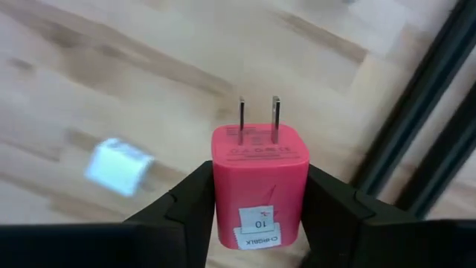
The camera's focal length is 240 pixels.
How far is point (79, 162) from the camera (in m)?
0.25
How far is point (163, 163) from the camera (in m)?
0.24
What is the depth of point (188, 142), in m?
0.24
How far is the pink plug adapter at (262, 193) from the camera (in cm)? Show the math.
Physical size ≈ 4.8 cm
Edge pixels: (259, 123), (265, 247)
Size in pixels = √((265 − 259)² + (247 − 123)²) = 124 px
Distance = focal length × physical size ÷ size in pixels = 240 × 4.8 ÷ 124 = 9.3 cm
